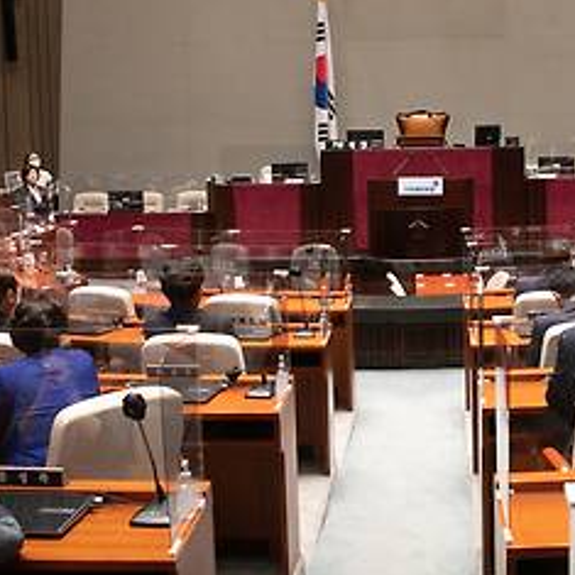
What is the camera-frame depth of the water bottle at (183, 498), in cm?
323.8
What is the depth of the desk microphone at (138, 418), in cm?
325.4
